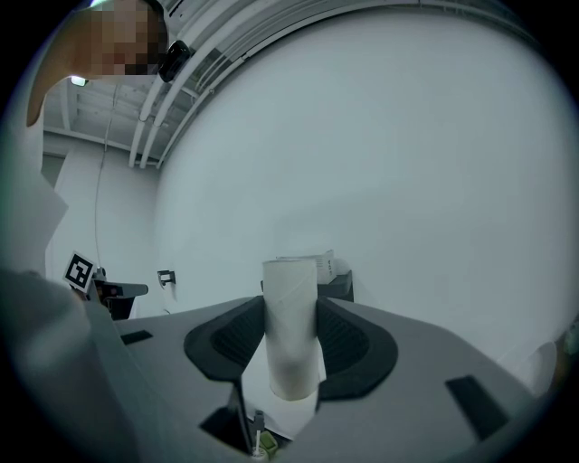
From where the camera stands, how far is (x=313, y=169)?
0.311 m

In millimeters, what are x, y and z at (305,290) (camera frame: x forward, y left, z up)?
(97, -12, -45)

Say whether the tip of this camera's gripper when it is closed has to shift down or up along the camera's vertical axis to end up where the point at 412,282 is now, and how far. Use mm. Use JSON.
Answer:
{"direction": "down", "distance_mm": 46}

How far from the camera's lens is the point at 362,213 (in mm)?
254

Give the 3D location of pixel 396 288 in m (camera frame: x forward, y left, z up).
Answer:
(0.212, -0.207, -0.112)

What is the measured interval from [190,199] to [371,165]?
0.865 m

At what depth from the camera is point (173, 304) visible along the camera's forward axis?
2.816 ft

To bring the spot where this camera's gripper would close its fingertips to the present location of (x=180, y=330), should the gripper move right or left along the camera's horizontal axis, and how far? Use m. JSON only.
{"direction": "left", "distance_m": 0.045}

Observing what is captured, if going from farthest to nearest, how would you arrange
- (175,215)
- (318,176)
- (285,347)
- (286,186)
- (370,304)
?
(175,215) > (286,186) > (318,176) > (370,304) > (285,347)

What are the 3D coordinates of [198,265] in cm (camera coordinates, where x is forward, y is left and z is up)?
(58.5, 44.6, -17.2)

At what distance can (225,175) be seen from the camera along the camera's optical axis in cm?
49.9

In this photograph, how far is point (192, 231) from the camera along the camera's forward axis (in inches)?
25.02

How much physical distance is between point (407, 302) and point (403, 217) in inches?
6.55

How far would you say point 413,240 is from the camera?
0.661 feet

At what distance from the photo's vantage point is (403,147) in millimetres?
208

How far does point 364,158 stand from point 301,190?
16.0 centimetres

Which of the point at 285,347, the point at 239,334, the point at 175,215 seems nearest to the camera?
the point at 239,334

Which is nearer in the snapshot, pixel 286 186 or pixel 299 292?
pixel 299 292

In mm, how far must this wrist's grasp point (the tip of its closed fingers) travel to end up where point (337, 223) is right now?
215

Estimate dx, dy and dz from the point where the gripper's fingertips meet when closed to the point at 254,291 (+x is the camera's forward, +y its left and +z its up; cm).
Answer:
(28.1, 9.9, -13.4)

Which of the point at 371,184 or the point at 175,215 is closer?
the point at 371,184

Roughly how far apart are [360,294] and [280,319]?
226 millimetres

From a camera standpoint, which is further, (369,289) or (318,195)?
(318,195)

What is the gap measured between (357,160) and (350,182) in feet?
0.174

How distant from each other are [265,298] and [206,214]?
0.590m

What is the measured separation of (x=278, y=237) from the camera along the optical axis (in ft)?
1.157

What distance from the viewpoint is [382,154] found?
23.3 cm
